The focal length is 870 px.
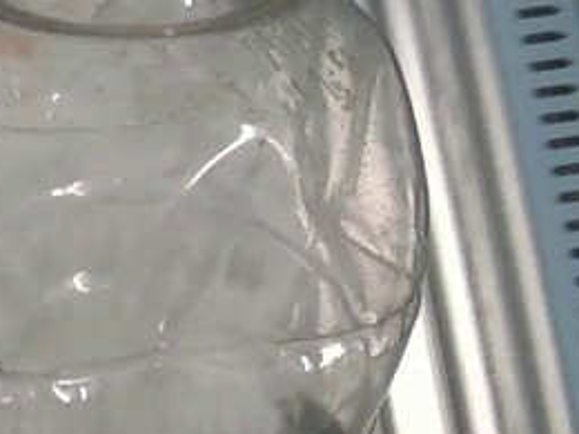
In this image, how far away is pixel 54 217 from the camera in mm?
72

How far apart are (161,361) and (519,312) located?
30.3cm

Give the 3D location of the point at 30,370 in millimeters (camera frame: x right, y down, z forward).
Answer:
(-22, 13, 71)

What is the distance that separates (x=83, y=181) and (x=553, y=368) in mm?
313

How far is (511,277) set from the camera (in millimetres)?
360

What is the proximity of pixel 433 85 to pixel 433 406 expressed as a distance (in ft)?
0.416

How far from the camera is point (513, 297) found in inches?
14.13

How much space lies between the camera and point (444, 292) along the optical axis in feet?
1.156

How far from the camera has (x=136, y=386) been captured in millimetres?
72

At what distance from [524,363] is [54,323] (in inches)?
12.09

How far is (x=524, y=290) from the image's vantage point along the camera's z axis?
1.183ft

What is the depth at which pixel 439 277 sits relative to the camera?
0.353 m

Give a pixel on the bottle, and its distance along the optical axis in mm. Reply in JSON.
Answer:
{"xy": [128, 326], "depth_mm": 72}

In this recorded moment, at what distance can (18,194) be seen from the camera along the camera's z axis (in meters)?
0.072

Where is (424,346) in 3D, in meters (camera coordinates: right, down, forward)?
(0.050, 0.050, 0.346)
